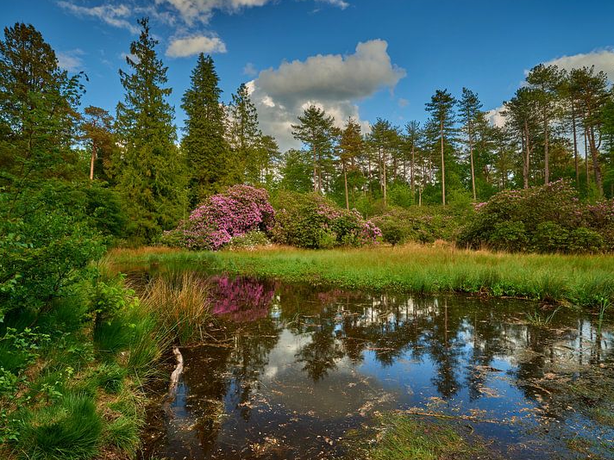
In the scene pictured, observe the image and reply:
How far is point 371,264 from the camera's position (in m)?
10.6

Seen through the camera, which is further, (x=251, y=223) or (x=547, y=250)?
(x=251, y=223)

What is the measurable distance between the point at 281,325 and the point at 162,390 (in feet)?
8.39

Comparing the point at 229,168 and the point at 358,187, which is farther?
the point at 358,187

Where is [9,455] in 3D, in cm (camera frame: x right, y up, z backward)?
(-183, -139, -193)

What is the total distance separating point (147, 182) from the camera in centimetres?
1824

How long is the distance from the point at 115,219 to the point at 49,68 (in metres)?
7.72

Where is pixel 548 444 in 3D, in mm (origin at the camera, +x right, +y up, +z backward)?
(1742, -1554, -2432)

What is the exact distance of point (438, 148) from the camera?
37809 millimetres

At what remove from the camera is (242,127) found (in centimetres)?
2798

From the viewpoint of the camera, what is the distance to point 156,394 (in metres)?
3.21

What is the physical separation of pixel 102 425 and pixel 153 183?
18.1 m

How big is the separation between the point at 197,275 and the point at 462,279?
7495mm

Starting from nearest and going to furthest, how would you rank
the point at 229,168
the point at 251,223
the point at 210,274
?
the point at 210,274, the point at 251,223, the point at 229,168

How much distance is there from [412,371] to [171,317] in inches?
139

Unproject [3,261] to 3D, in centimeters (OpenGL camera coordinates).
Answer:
(-238, -25, -245)

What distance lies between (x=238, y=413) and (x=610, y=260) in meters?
10.4

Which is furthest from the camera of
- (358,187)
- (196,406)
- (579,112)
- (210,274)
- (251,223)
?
(358,187)

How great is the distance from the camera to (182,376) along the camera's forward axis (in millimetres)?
3657

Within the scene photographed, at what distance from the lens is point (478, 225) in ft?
45.7

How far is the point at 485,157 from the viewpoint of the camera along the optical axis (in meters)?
41.2

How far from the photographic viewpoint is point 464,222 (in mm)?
20654

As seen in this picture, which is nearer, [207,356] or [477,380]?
[477,380]
